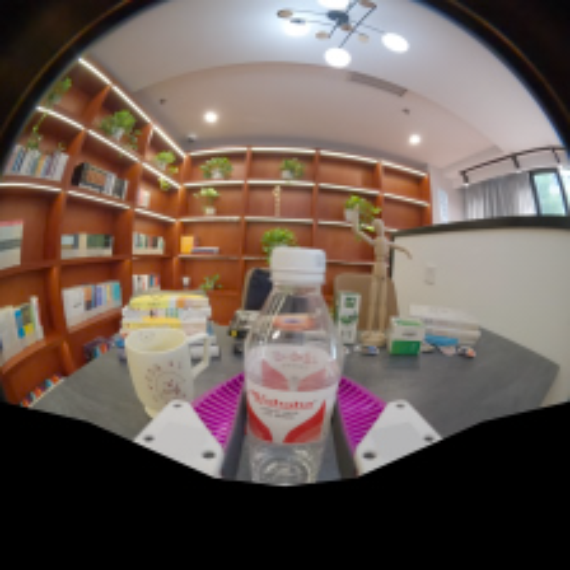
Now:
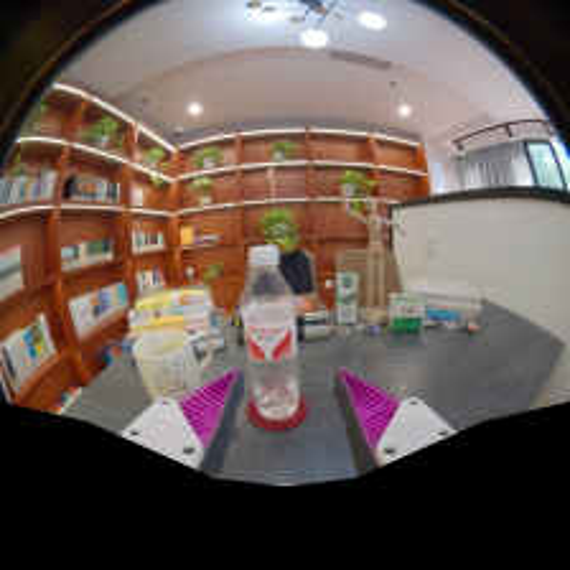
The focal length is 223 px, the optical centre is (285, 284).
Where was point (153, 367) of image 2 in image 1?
[146, 364]
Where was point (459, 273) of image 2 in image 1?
[457, 302]
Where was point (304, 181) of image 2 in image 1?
[308, 203]
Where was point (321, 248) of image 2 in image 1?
hidden
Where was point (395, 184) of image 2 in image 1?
[399, 213]
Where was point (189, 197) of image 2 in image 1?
[194, 205]
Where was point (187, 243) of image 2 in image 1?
[186, 251]
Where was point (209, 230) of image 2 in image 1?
[210, 241]
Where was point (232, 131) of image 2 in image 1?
[244, 144]
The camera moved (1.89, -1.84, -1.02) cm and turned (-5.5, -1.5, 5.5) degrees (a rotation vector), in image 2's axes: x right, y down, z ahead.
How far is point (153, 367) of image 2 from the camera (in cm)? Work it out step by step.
In image 1: (146, 364)
Lens distortion: too large to triangulate
Depth ≈ 22.2 cm
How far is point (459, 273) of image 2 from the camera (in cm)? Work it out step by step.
In image 1: (457, 302)
Lens distortion: too large to triangulate
Depth ≈ 76.7 cm
